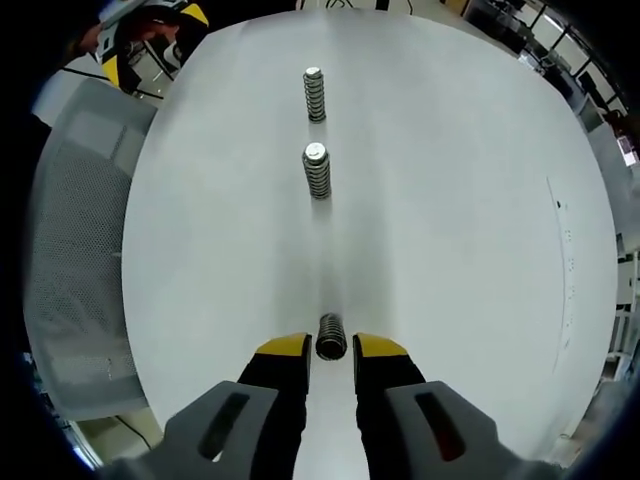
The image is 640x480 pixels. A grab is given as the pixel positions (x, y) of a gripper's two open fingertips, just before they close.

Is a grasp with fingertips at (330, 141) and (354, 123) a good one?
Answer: No

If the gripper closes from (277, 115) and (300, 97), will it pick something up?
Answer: No

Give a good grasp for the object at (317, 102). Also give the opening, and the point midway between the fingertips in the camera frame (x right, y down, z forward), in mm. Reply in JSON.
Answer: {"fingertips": [[293, 100], [337, 96]], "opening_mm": 37, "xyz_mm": [-11, -124, 148]}

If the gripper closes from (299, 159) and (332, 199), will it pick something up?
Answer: Yes

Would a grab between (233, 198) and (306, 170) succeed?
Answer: No

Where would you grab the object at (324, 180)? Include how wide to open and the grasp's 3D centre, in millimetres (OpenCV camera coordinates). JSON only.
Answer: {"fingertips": [[294, 154], [345, 201]], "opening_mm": 51, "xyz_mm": [-7, -46, 137]}

